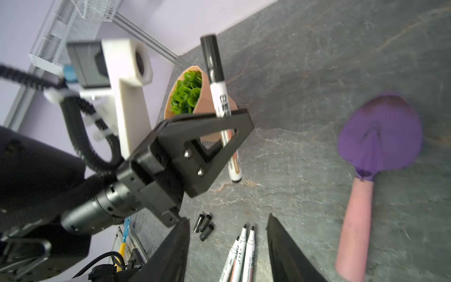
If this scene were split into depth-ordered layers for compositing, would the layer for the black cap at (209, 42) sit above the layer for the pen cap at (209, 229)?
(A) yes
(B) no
(A) yes

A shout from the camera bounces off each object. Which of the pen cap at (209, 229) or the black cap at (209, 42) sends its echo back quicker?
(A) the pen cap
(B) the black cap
(B) the black cap

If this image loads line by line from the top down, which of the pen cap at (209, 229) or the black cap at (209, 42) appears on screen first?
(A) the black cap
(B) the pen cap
(A) the black cap

